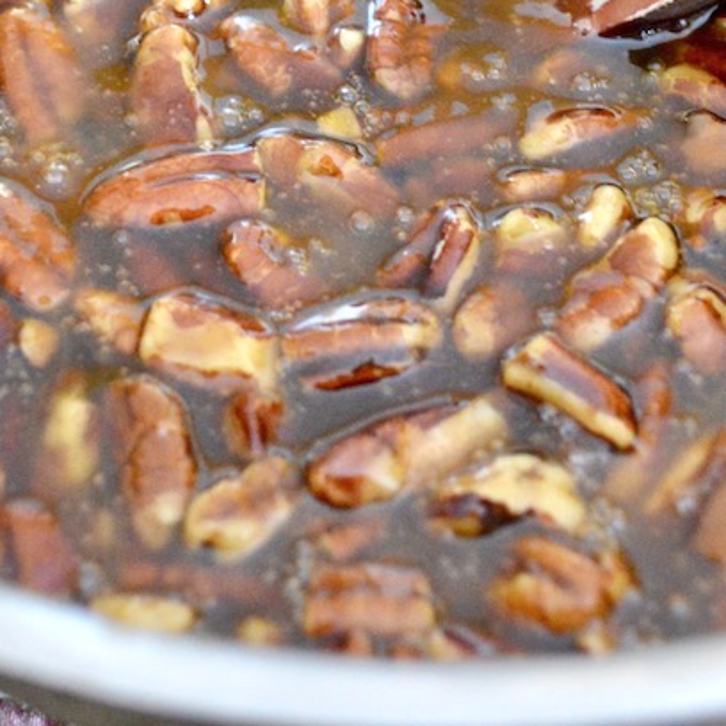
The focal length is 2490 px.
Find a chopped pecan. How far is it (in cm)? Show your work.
Pixel: (404, 452)
Endpoints: (308, 488), (504, 417)
Size in pixels = sqrt((504 - 308)^2 + (488 - 417)^2) = 208 px
Actual size: about 2.7 cm
Depth = focal length * actual size / size in pixels = 2490 * 2.7 / 208 = 32.3 cm
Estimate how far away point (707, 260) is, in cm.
34.7
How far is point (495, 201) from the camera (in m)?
0.356
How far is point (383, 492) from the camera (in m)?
0.322
